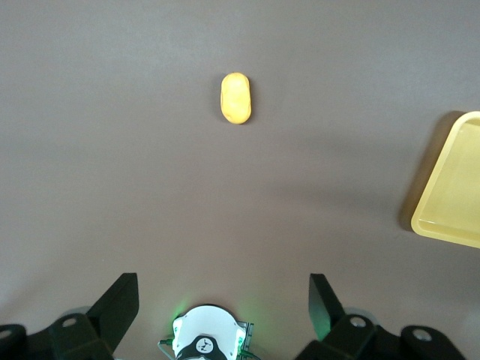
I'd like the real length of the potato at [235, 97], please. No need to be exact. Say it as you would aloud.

Nine centimetres

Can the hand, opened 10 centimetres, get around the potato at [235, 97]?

Yes

